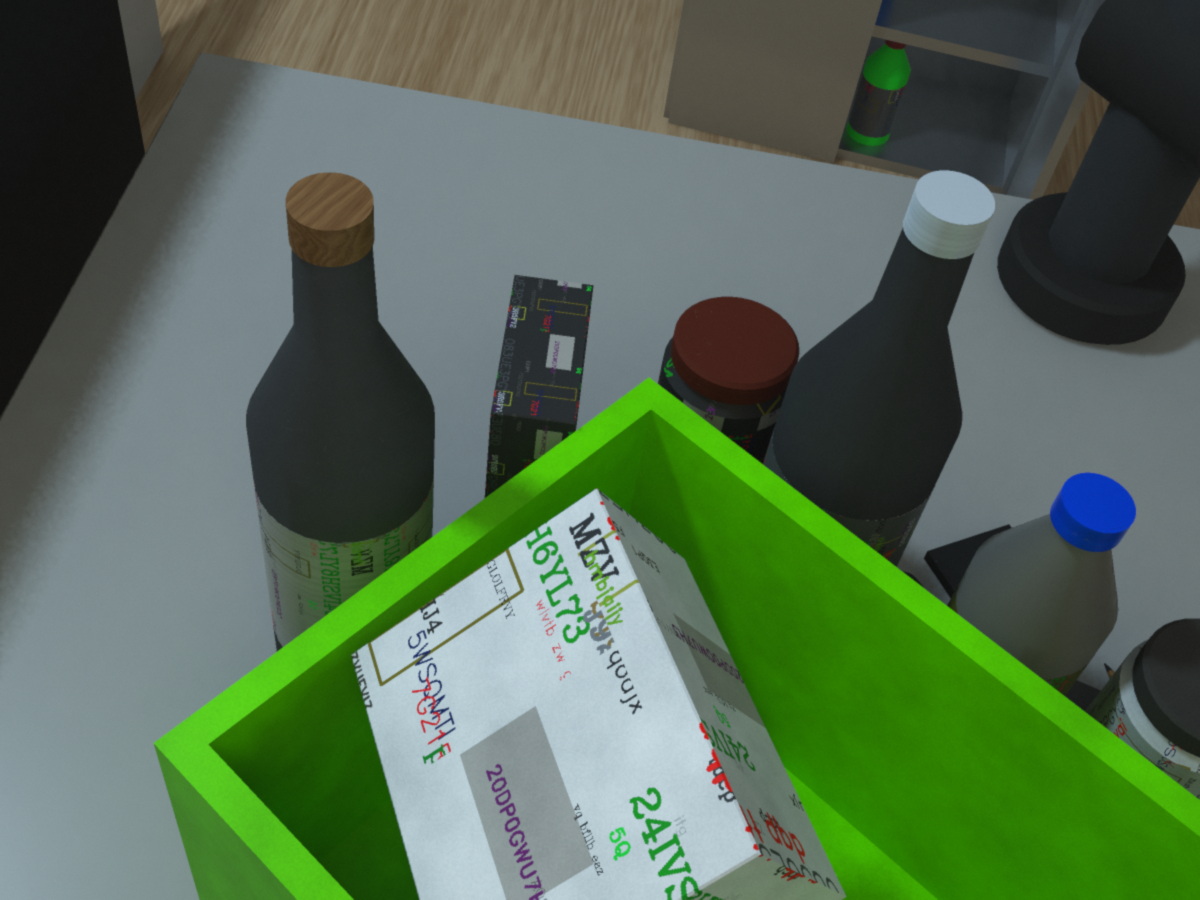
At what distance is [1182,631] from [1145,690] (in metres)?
0.035

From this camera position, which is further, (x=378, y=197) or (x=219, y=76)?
(x=219, y=76)

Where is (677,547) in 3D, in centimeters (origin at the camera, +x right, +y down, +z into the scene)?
(3.6, 4.6, 66.5)

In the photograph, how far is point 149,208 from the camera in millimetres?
910

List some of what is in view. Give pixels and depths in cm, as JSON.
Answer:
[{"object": "box", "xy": [582, 732], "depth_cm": 47.1}]

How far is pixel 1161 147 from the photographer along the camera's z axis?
32.57 inches

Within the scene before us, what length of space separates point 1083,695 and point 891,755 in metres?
0.174

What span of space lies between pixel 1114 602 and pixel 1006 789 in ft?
0.300

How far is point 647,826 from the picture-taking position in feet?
1.458

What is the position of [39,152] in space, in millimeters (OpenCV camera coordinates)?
(-363, -193, 924)

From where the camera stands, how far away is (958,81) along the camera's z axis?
2242 mm

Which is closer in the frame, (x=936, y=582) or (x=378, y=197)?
(x=936, y=582)

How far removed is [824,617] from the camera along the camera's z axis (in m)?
0.611

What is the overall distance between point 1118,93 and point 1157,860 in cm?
46.6

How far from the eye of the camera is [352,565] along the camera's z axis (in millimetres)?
598

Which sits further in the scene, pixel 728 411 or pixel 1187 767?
pixel 728 411

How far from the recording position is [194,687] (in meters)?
0.702

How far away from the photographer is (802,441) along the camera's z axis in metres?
0.606
